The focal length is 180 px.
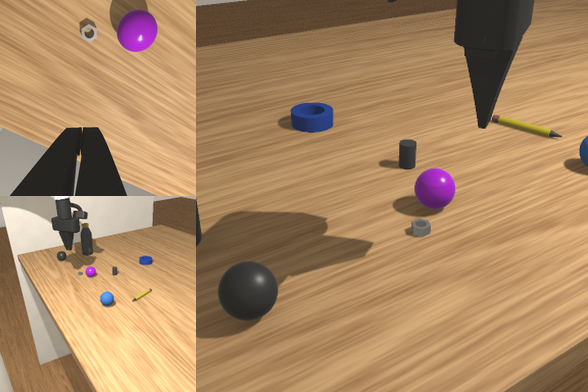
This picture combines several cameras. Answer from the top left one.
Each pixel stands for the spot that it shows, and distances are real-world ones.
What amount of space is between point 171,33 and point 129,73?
0.063 metres

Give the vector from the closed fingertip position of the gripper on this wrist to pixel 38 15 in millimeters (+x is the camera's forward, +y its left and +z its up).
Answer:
(75, 53, 108)

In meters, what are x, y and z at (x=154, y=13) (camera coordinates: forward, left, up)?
(0.187, -0.061, 0.090)

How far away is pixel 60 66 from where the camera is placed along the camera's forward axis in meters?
0.211

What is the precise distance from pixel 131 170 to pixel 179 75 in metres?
0.170

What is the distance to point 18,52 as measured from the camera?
7.98 inches

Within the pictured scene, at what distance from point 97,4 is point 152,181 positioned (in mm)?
283

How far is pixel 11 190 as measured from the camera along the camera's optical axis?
48.9 centimetres

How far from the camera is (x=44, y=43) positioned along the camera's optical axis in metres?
0.199

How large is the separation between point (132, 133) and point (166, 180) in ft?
0.389

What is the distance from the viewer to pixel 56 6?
7.19 inches

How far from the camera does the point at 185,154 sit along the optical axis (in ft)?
0.898

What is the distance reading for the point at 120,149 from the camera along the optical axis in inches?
10.56

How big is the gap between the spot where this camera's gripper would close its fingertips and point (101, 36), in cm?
12.4

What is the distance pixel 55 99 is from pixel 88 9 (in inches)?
4.53

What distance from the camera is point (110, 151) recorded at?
270 mm

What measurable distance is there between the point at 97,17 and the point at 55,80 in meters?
0.088

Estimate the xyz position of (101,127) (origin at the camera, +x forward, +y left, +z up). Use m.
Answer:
(0.250, -0.006, -0.043)

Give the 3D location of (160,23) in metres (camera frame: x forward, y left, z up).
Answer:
(0.191, -0.068, 0.082)

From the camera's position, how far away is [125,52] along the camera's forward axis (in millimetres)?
204
